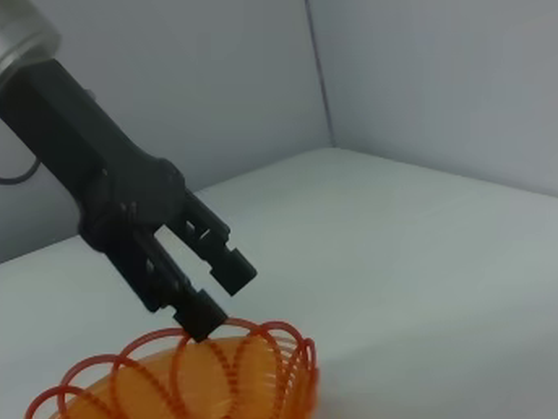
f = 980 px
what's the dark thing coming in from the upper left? a robot gripper
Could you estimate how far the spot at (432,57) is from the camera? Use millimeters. Around 763 millimetres.
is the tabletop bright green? no, it's white
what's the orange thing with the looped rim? a woven-style basket
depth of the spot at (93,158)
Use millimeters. Around 399 millimetres.
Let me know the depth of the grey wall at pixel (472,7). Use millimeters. Around 700 millimetres.
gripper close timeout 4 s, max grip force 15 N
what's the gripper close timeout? 4 s
